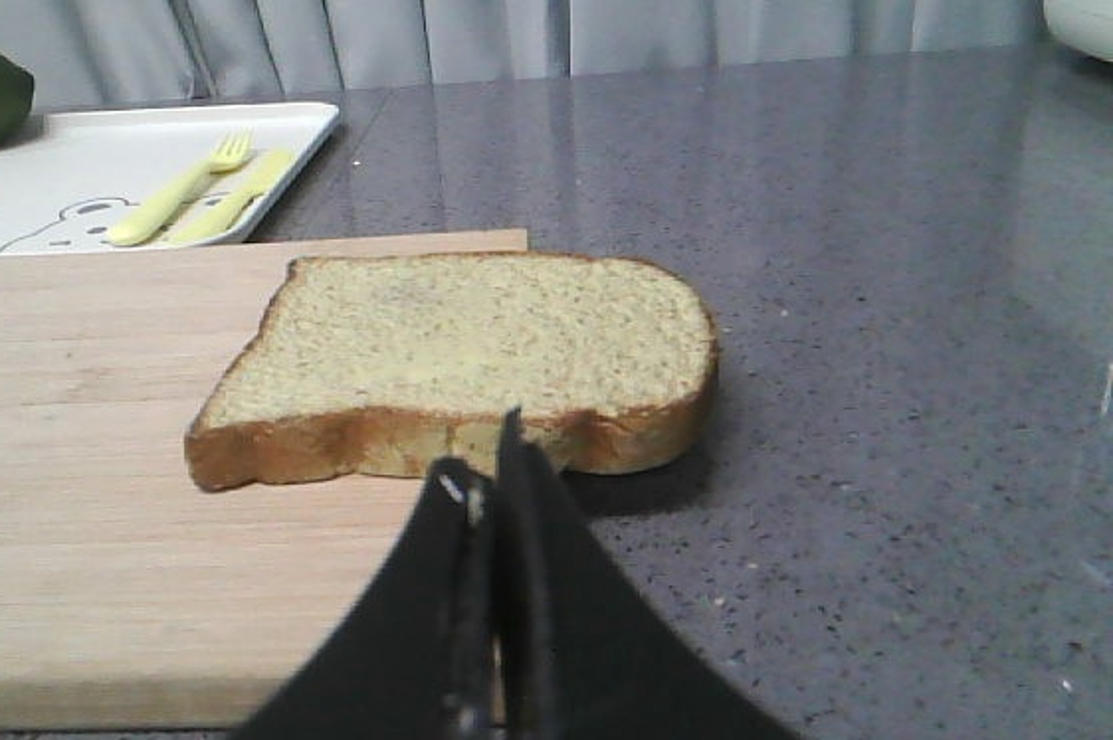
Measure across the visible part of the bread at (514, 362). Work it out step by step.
Actual size ≈ 13.9 cm
Opposite edges: (225, 375), (716, 354)
Size in pixels = √((716 − 225)² + (375 − 354)²) = 491 px
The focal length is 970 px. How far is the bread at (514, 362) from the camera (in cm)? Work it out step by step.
Depth = focal length × actual size ÷ size in pixels = 970 × 13.9 ÷ 491 = 27.5 cm
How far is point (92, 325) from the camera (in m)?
0.359
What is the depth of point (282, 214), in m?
0.506
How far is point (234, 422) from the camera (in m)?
0.255
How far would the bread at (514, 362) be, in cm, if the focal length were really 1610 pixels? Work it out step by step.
Depth = focal length × actual size ÷ size in pixels = 1610 × 13.9 ÷ 491 = 45.6 cm
